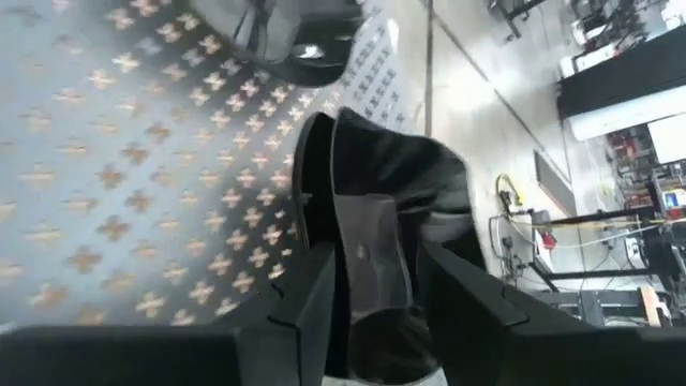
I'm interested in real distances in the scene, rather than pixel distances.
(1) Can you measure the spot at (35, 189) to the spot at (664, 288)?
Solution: 3.01m.
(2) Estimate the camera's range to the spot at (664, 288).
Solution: 2.17m.
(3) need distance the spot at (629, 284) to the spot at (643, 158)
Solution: 2.52m.
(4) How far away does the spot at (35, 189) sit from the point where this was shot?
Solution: 0.20m.
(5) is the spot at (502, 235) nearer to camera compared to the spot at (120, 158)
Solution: No.
